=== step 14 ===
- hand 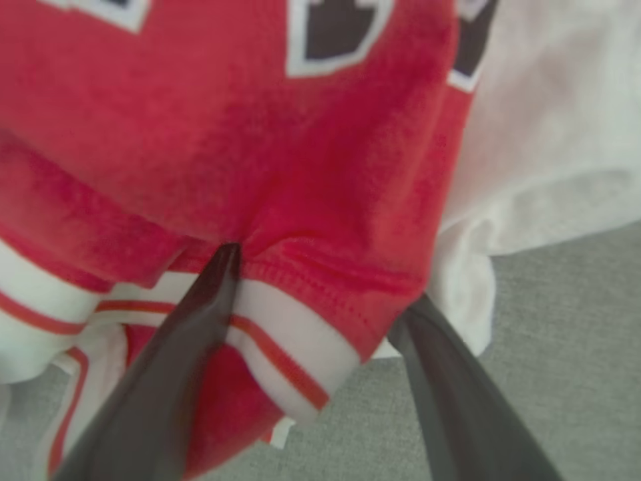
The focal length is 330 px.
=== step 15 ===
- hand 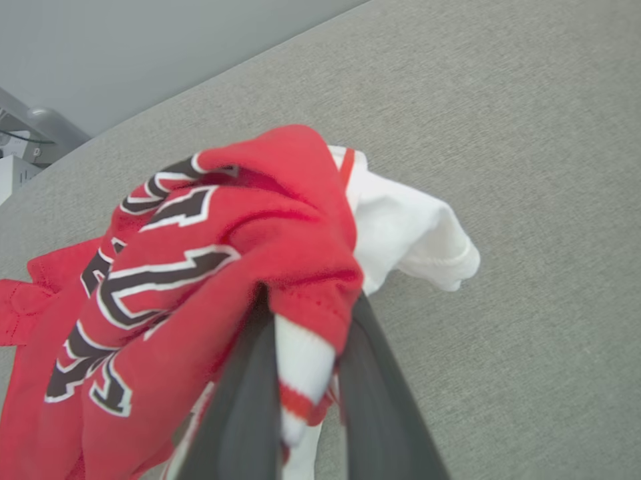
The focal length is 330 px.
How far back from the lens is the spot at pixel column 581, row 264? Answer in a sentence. From the viewpoint of this photo, the spot at pixel column 581, row 264 is 22.4 cm away.
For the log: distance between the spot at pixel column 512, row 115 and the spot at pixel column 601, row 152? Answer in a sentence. The segment joining the spot at pixel column 512, row 115 and the spot at pixel column 601, row 152 has a length of 6.6 cm.
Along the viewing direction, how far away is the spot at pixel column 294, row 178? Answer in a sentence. In this image, the depth of the spot at pixel column 294, row 178 is roughly 7.9 cm.
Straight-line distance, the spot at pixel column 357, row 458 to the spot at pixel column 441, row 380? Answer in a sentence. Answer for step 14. Taking depth into account, the spot at pixel column 357, row 458 and the spot at pixel column 441, row 380 are 5.9 cm apart.
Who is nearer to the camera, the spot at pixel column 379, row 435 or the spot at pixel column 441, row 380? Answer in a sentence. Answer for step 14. For the spot at pixel column 379, row 435 versus the spot at pixel column 441, row 380, closer to the camera is the spot at pixel column 441, row 380.
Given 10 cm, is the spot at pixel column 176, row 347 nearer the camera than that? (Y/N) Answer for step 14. Y.
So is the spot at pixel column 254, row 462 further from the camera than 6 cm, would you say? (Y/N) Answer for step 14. Y.
